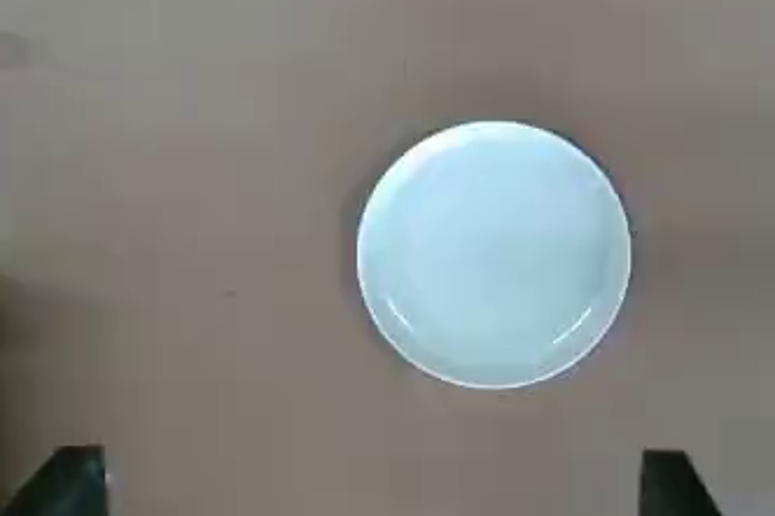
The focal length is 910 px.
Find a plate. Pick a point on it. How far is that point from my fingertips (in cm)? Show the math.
Where the fingertips would meet: at (378, 463), depth ≈ 15.6 cm
Plate: at (493, 243), depth ≈ 62.1 cm
Ahead = object depth - fingertip depth = 62.1 - 15.6 = 46.5 cm
Right of the fingertips ≈ 5.4 cm
Down from the fingertips ≈ 0.0 cm
Straight-line distance = √(ahead² + right² + down²) = √(46.5² + 5.4² + 0.0²) = 46.8 cm
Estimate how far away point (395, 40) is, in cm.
61.0
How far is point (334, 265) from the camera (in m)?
0.633
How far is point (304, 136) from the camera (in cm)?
62.1
